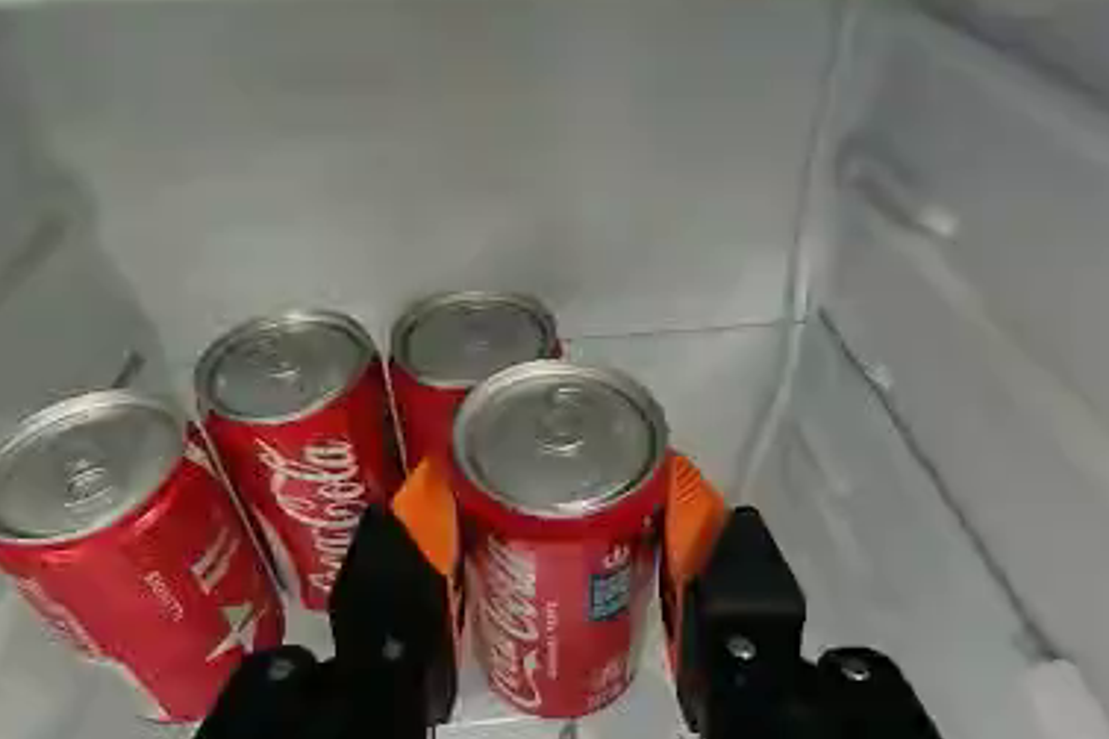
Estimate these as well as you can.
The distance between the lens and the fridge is 26.4 centimeters.
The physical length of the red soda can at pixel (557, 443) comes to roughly 8.6 centimeters.
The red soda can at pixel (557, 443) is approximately 3.9 centimeters in width.
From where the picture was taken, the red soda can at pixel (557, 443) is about 14.3 centimeters away.
